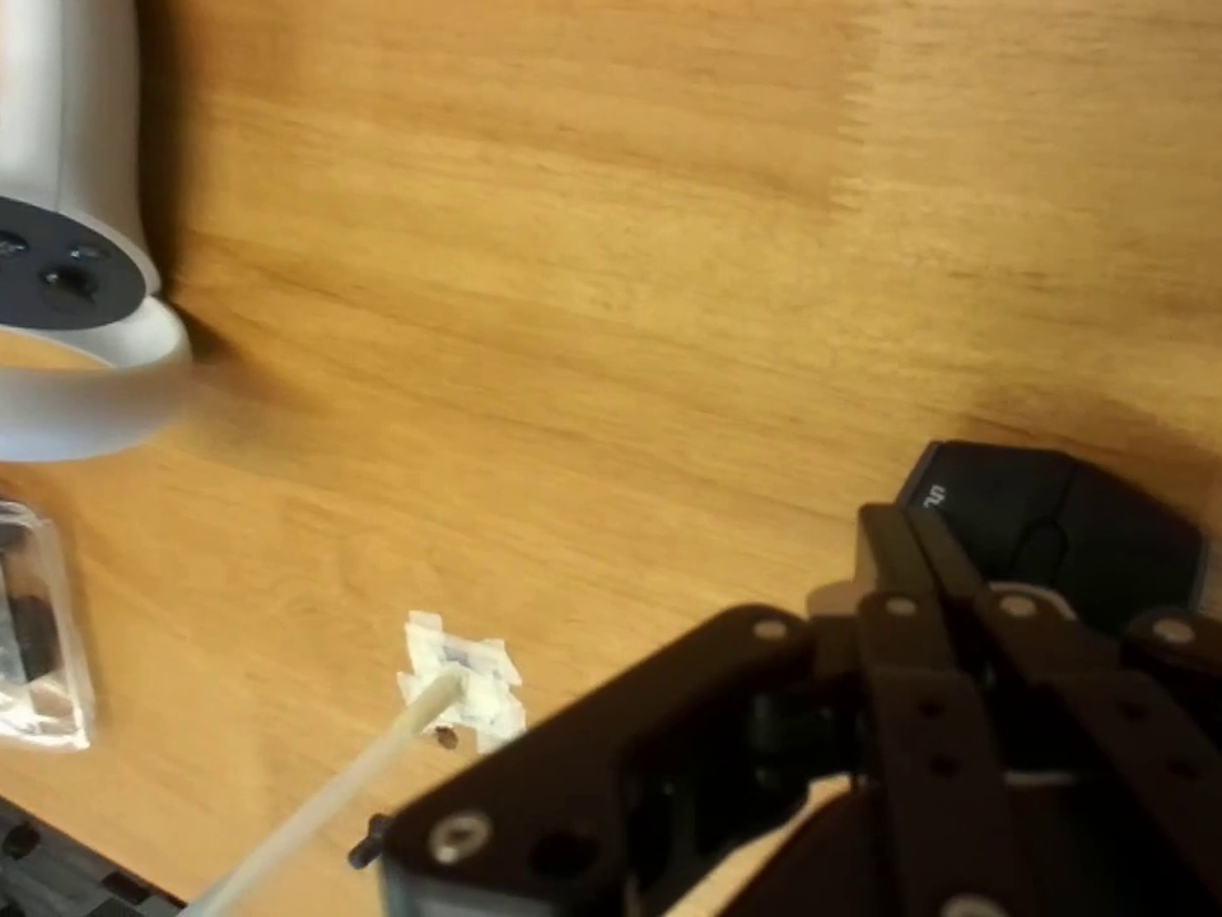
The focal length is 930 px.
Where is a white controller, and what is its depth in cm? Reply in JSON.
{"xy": [28, 422], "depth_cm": 22.3}
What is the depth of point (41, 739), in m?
0.378
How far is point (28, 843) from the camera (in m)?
2.302
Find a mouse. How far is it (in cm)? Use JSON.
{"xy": [1085, 536], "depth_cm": 17.0}
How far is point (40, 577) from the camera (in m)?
0.350
